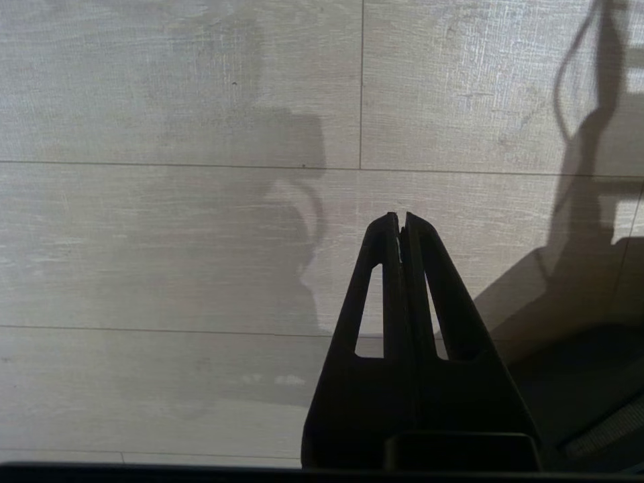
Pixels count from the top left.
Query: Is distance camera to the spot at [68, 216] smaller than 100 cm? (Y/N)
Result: Y
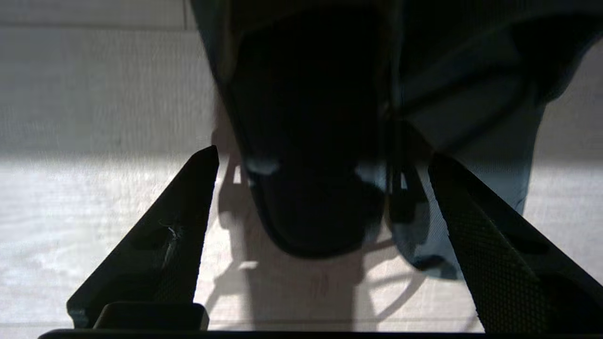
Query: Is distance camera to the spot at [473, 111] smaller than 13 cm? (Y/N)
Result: N
